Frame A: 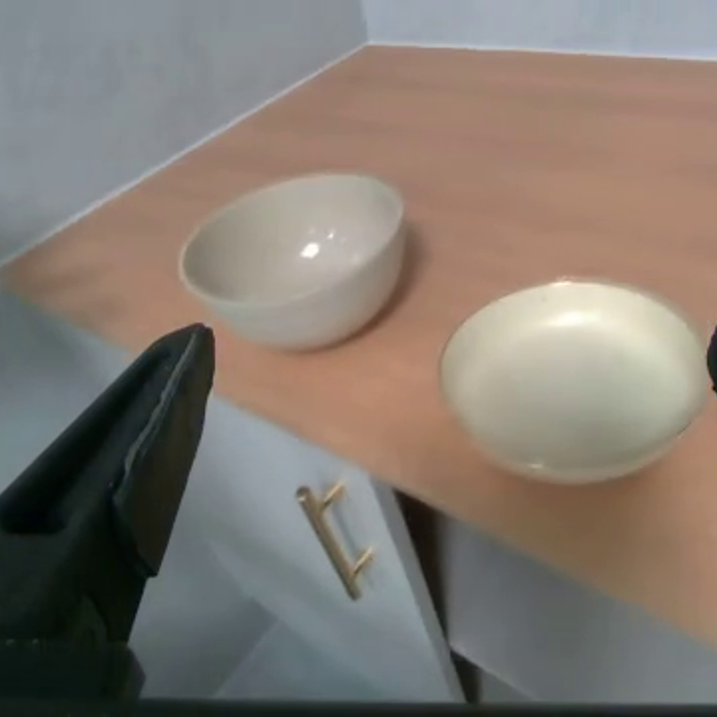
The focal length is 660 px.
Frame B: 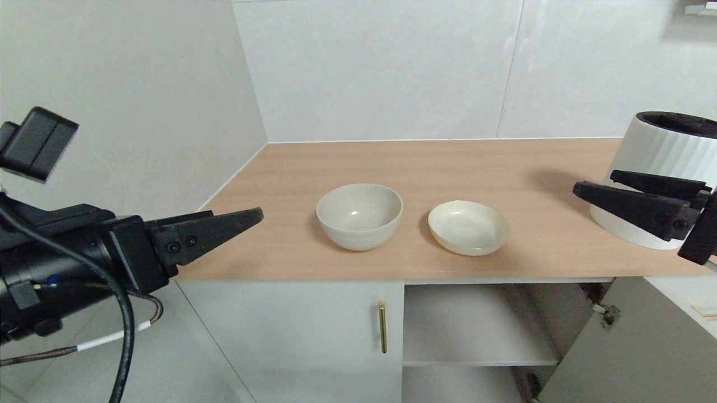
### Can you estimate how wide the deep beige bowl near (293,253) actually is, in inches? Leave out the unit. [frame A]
5.7

